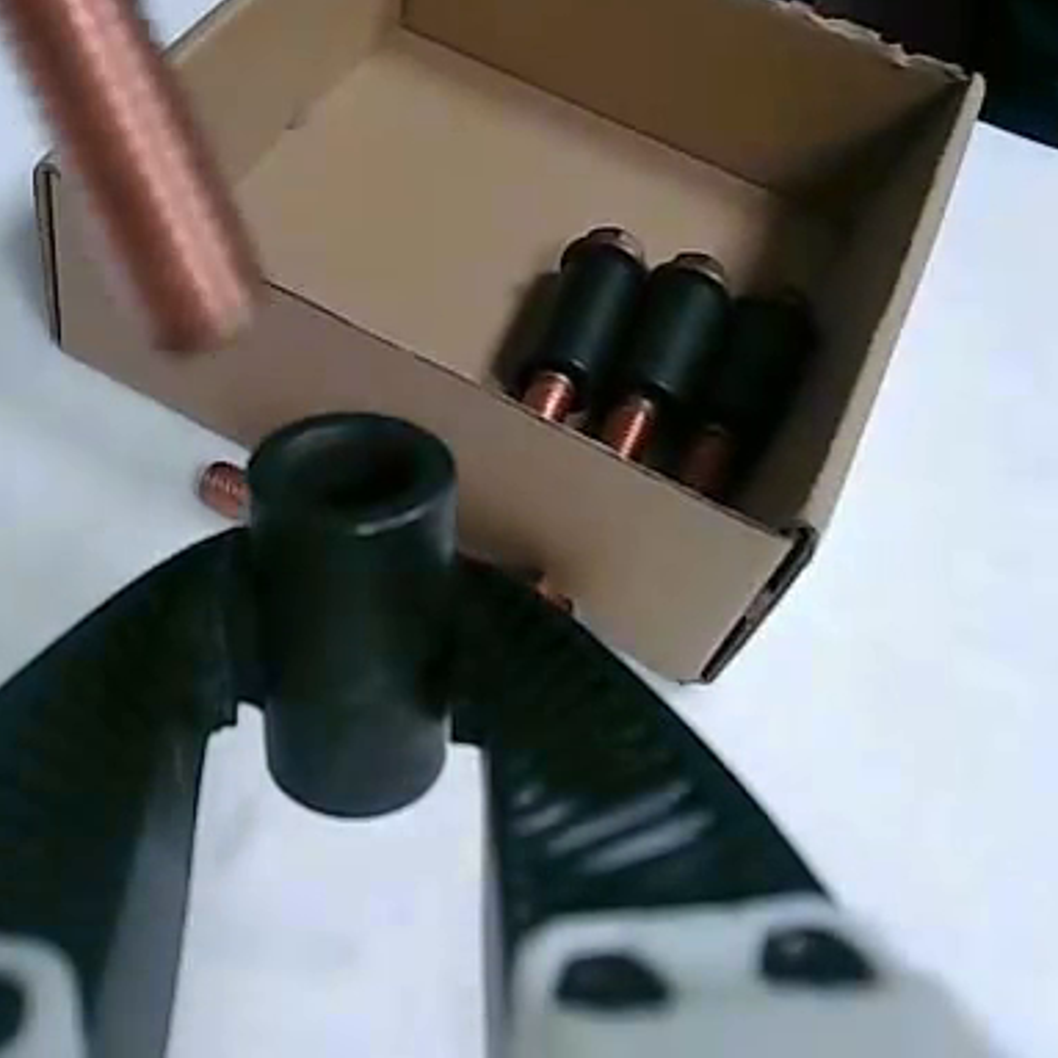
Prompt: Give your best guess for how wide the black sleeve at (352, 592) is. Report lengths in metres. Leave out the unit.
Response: 0.019

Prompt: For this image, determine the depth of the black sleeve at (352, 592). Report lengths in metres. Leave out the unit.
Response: 0.115

